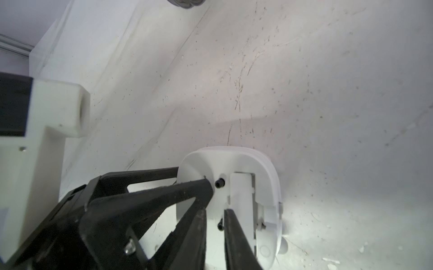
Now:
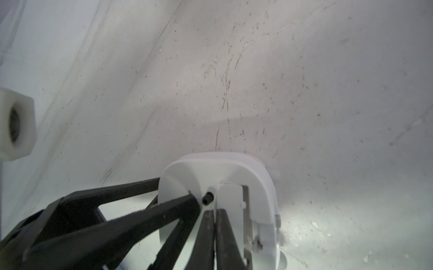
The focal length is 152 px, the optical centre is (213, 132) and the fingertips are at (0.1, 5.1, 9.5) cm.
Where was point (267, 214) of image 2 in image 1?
[270, 198]
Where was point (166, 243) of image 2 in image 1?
[184, 216]
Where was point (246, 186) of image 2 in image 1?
[253, 174]
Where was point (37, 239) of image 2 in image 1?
[90, 200]
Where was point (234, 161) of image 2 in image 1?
[243, 152]
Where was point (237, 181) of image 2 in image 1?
[246, 170]
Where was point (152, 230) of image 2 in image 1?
[175, 202]
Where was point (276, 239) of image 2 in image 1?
[278, 223]
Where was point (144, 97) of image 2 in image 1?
[166, 98]
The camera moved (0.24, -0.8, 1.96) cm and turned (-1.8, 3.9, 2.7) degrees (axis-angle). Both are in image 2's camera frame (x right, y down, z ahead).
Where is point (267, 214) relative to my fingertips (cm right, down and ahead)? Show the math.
Same point in image 1: (270, 198)
Lens distortion: small
With the camera's turn undone = (270, 198) rotated by (1.8, -3.9, -2.7) degrees = (261, 189)
Disparity in y = 189 - 214 = -25 px
Pixels from centre = 189 - 132 = 57 px
Depth = (focal length × move down - pixels from centre × move ahead) / disparity = (152 × (-0.8) - 57 × 1.96) / (-25) = (-121.6 - 111.72) / (-25) = -233.32 / (-25) = 9.3 cm
Right of the camera ≈ 3.3 cm
Down from the camera ≈ 4.8 cm
Offset = (right, down, depth) - fingertips = (3.3, 4.8, 9.3) - (0.1, 5.1, 9.5) = (3.2, -0.3, -0.2) cm
If I closed now, would that point be between the fingertips? maybe
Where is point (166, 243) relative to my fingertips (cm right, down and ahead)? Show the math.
Same point in image 1: (184, 216)
Lens distortion: small
With the camera's turn undone = (184, 216) rotated by (1.8, -3.9, -2.7) degrees = (178, 213)
Disparity in y = 213 - 243 = -30 px
Pixels from centre = 213 - 132 = 81 px
Depth = (focal length × move down - pixels from centre × move ahead) / disparity = (152 × (-0.8) - 81 × 1.96) / (-30) = (-121.6 - 158.76) / (-30) = -280.36 / (-30) = 9.3 cm
Right of the camera ≈ -2.9 cm
Down from the camera ≈ 6.5 cm
Offset = (right, down, depth) - fingertips = (-2.9, 6.5, 9.3) - (0.1, 5.1, 9.5) = (-3.0, 1.4, -0.2) cm
If I closed now, would that point be between the fingertips? maybe
